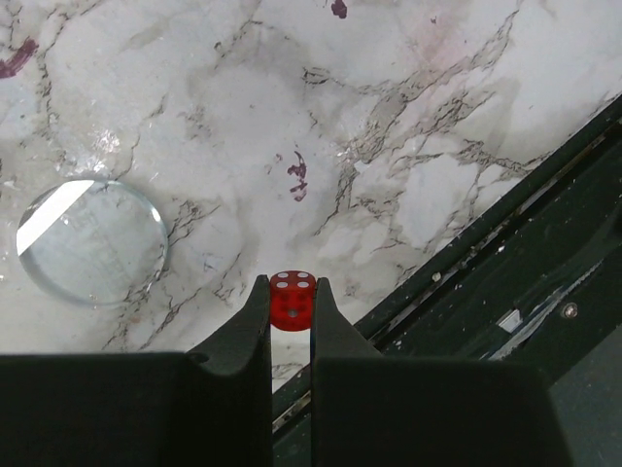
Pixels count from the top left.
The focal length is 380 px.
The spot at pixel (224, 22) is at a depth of 17.1cm.
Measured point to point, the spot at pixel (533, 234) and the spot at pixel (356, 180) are 12.8cm apart.
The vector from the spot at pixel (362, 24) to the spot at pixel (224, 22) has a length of 6.6cm.
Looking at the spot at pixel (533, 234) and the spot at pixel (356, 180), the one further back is the spot at pixel (533, 234).
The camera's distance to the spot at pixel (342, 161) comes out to 20.1cm.
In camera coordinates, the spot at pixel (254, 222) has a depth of 20.0cm.
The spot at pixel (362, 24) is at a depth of 18.5cm.
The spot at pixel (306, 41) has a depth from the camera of 18.1cm.
